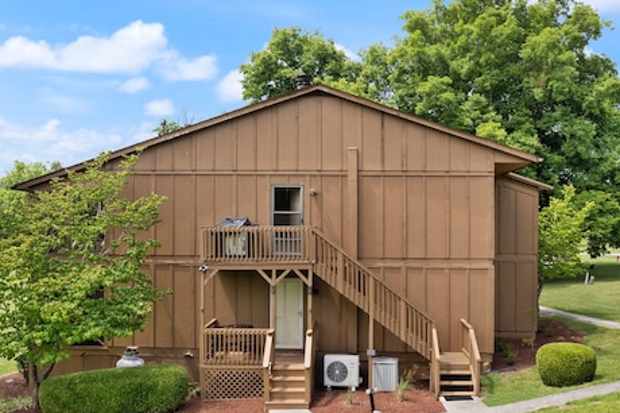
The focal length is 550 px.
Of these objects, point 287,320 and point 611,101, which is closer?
point 287,320

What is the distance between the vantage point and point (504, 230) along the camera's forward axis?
1851cm

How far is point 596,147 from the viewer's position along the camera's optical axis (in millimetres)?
33377

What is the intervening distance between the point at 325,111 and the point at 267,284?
526 centimetres

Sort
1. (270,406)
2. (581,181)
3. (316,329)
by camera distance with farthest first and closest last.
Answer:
(581,181) > (316,329) > (270,406)

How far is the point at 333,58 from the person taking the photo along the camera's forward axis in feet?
124

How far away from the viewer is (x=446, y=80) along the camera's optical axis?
31.8 metres

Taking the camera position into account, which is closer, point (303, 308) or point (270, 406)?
point (270, 406)

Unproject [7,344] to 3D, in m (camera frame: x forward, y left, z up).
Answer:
(12.19, 6.94, -3.17)

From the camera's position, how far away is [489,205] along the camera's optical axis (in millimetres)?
16075

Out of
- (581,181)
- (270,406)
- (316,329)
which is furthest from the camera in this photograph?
(581,181)

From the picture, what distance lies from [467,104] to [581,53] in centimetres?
868

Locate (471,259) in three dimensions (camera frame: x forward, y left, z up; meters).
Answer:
(16.09, -4.57, -1.52)

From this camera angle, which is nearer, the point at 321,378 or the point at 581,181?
the point at 321,378

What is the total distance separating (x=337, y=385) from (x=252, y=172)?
252 inches

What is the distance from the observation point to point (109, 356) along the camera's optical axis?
51.8ft

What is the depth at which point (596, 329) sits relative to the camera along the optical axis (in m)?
20.2

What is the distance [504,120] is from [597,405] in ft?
84.6

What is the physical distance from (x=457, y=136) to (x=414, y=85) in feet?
60.8

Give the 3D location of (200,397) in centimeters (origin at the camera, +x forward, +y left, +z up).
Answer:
(1423, 289, -501)

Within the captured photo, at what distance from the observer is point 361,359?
15.8m

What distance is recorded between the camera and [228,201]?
1597 cm

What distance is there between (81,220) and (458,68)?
83.0 feet
